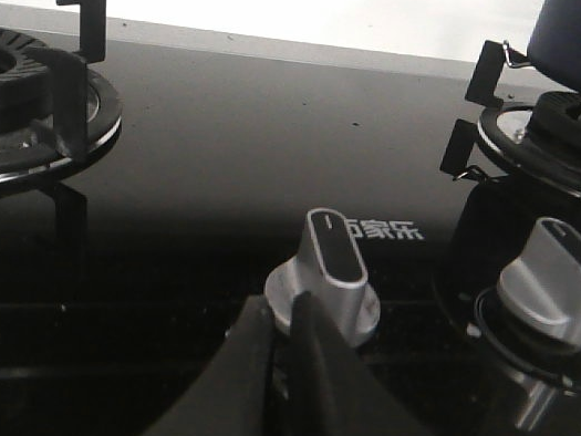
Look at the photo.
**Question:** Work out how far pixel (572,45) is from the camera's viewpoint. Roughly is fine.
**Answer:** It's about 33cm away.

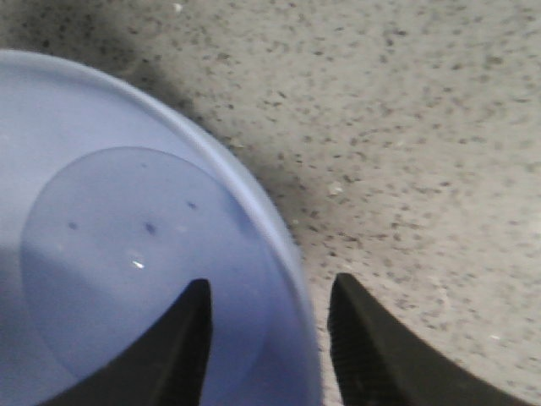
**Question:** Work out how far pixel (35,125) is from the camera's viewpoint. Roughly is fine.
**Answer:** It's about 15cm away.

